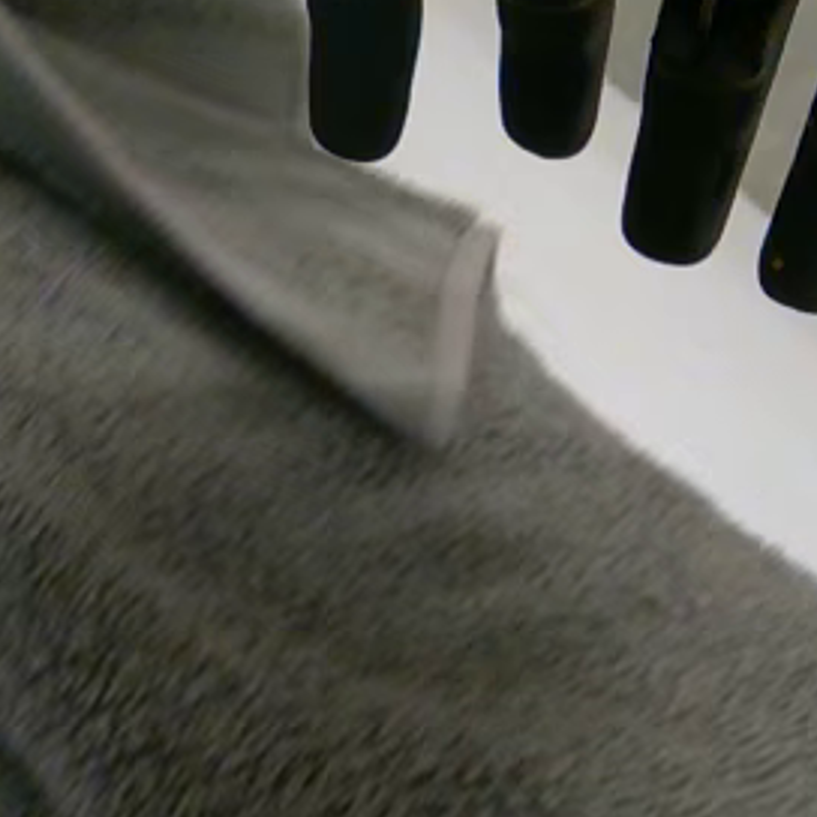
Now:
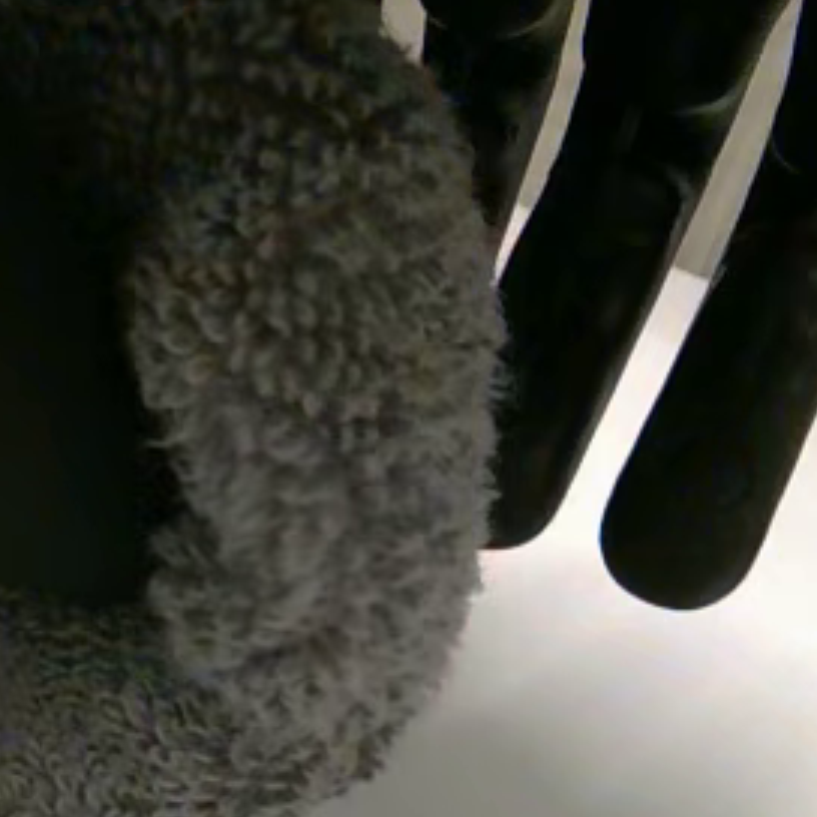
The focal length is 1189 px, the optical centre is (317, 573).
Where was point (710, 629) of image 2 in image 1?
hidden
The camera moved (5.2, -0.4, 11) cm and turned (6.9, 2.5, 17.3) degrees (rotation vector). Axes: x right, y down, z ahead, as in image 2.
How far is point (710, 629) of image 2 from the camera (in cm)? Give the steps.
In image 1: hidden, so can't triangulate
Depth ≈ 22.5 cm
